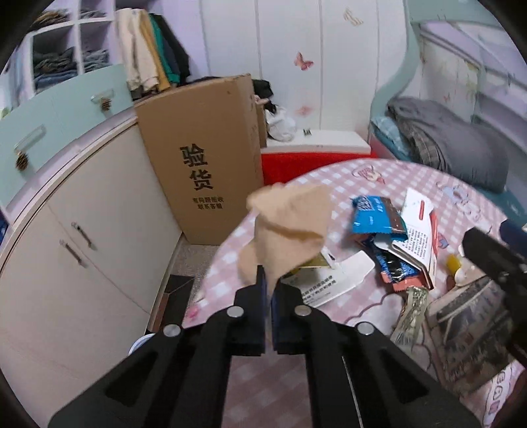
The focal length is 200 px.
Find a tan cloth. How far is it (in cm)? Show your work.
Location: (293, 217)
Edge pixels: (254, 234), (323, 244)
Size in pixels = √((323 - 254)² + (244 - 234)²) = 70 px
Actual size ≈ 4.2 cm
Distance = focal length · actual size / size in pixels = 200 · 4.2 / 70 = 12.0 cm
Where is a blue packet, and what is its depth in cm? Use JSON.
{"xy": [375, 214], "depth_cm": 16.7}
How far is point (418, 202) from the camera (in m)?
0.18
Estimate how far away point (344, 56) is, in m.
0.90
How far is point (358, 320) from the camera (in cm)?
13.3
